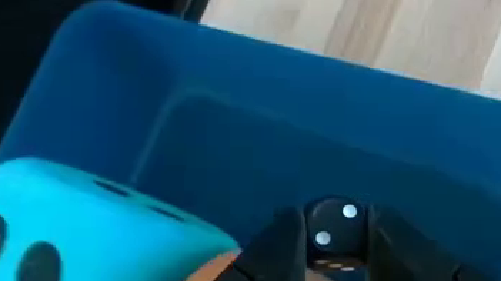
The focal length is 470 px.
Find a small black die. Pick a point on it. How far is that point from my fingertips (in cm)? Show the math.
Where the fingertips would meet: at (343, 230), depth ≈ 10.9 cm
Small black die: at (337, 217), depth ≈ 10.3 cm
Forward = object depth - fingertip depth = 10.3 - 10.9 = -0.6 cm
Right of the fingertips ≈ -0.2 cm
Down from the fingertips ≈ -0.4 cm
Straight-line distance = √(forward² + right² + down²) = √((-0.6)² + (-0.2)² + (-0.4)²) = 0.7 cm
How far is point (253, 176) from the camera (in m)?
0.209
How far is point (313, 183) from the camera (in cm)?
19.9
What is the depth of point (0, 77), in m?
0.283
